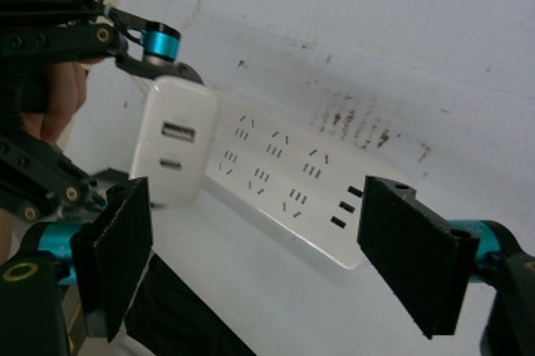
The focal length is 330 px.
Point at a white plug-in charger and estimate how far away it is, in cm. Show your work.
Pixel: (194, 105)
Edge pixels: (161, 202), (188, 82)
Size in pixels = sqrt((188 - 161)**2 + (202 - 82)**2) = 123 px
Actual size ~ 5.8 cm
Depth = focal length * actual size / size in pixels = 330 * 5.8 / 123 = 15.6 cm
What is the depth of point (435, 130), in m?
0.25
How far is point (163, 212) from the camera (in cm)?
42.0
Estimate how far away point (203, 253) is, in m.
0.37
